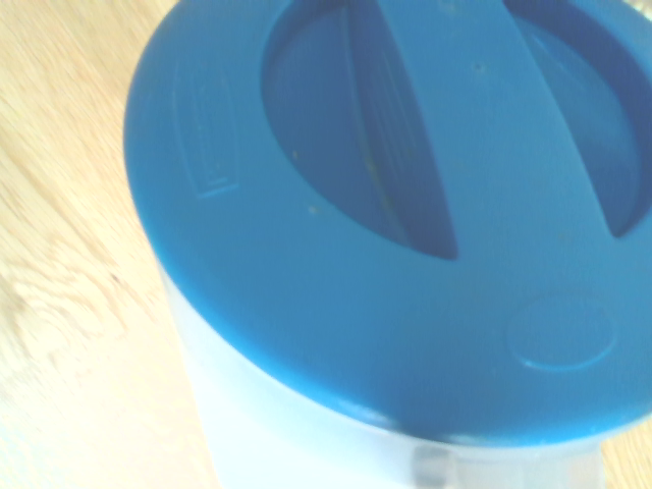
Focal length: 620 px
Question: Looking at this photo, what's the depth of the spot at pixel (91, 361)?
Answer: That's 13.5 inches.

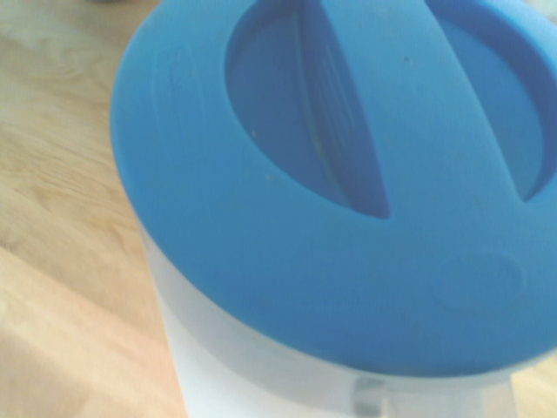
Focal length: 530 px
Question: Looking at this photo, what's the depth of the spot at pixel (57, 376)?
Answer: That's 16.0 inches.

